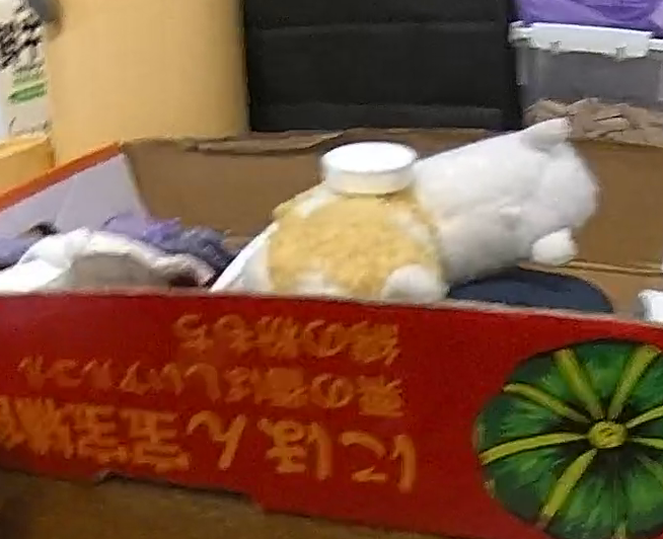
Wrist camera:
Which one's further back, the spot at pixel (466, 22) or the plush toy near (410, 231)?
the spot at pixel (466, 22)

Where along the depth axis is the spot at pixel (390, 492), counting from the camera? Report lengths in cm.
19.2 cm

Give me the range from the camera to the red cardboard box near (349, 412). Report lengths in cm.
18.6 cm

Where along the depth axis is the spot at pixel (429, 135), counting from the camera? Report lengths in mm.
384 mm

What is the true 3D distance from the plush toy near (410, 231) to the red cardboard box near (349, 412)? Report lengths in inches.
2.4 in

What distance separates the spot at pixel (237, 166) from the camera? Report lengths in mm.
428 mm

